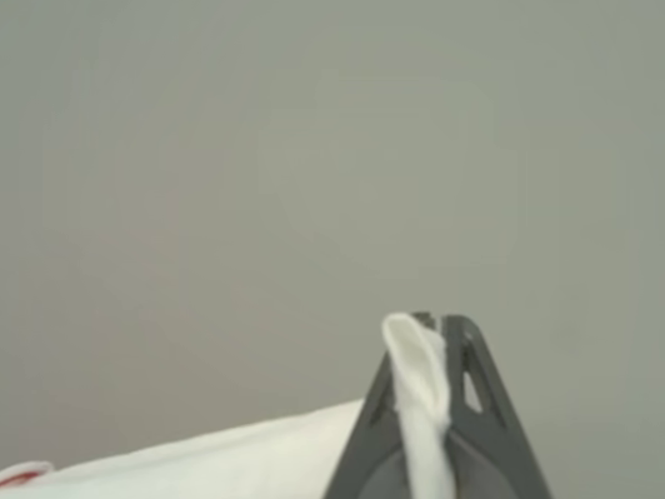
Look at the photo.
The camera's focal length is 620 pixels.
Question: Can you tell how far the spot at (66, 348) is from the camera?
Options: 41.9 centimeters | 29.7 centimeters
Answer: 29.7 centimeters

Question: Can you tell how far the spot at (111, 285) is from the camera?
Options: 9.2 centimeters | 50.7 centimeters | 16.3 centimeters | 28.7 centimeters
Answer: 28.7 centimeters

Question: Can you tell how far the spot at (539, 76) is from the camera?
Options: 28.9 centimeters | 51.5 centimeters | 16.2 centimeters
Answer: 28.9 centimeters

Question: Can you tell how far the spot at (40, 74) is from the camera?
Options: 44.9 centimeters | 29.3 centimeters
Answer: 29.3 centimeters

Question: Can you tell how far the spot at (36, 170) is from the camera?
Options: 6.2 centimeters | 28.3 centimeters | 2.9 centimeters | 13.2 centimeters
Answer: 28.3 centimeters

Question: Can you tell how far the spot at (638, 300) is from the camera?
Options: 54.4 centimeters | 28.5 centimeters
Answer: 28.5 centimeters

